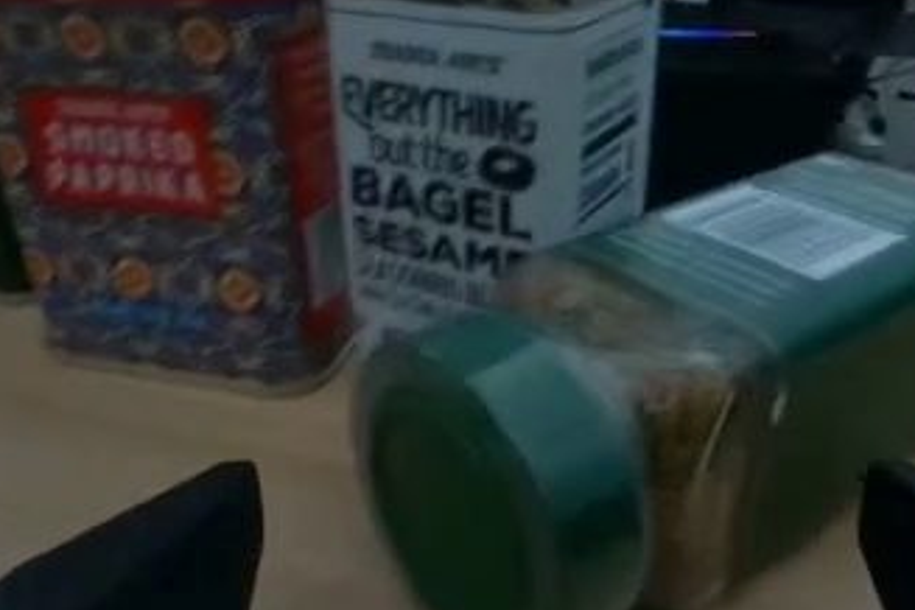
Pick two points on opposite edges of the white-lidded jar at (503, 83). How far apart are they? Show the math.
Real span ≈ 5.0 cm
Edges: (334, 83), (653, 83)
Span in pixels = 653 - 334 = 319 px
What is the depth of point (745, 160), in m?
1.823
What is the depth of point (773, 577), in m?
0.133
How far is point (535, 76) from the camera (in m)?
0.125
